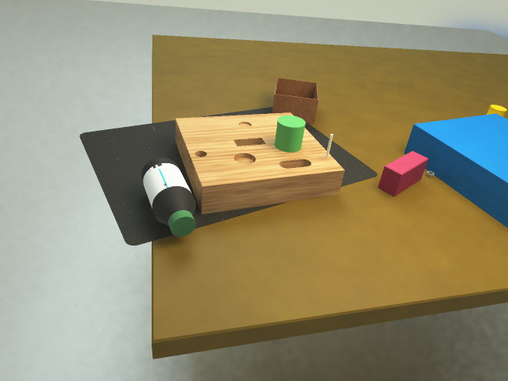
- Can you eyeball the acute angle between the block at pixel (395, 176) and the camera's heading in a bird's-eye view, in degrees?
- 45 deg.
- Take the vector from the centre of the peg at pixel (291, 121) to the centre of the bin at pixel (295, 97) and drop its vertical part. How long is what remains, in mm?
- 248 mm.
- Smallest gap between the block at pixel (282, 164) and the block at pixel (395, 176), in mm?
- 75 mm.
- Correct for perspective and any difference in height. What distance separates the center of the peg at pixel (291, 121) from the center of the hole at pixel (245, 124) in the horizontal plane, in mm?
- 94 mm.
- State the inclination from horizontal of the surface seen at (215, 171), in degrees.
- 0 deg.
